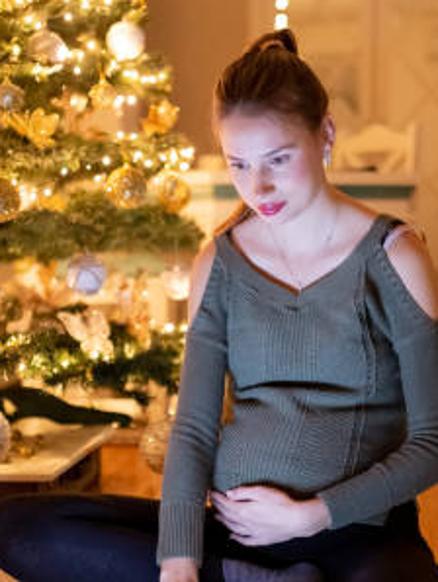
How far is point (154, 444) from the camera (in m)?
2.846
